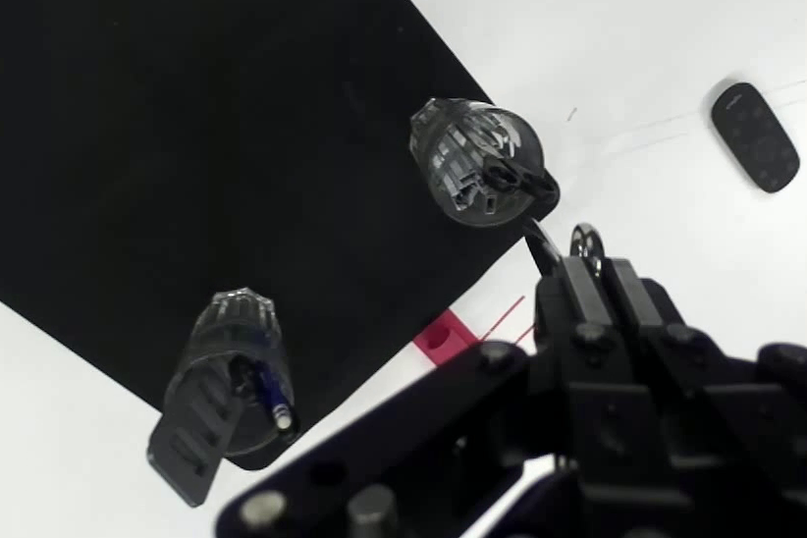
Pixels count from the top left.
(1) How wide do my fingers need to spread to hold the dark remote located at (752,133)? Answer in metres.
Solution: Roughly 0.049 metres.
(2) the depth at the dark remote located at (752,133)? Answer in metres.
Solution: Roughly 0.642 metres.
